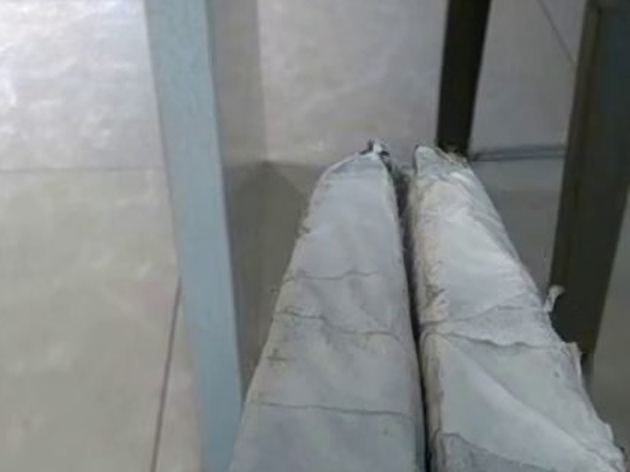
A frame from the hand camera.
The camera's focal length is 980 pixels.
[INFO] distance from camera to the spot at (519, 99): 1601 mm
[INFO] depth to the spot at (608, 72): 606 mm
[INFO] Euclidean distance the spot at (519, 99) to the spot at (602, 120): 1000 mm
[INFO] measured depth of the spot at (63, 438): 1018 mm
